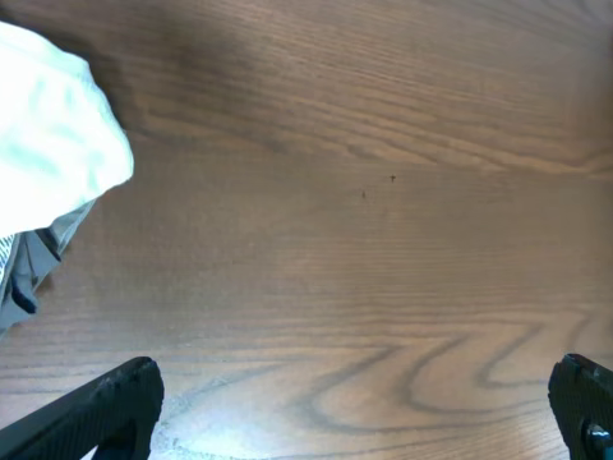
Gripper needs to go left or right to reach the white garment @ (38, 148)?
left
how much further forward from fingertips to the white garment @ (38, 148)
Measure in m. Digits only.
0.136
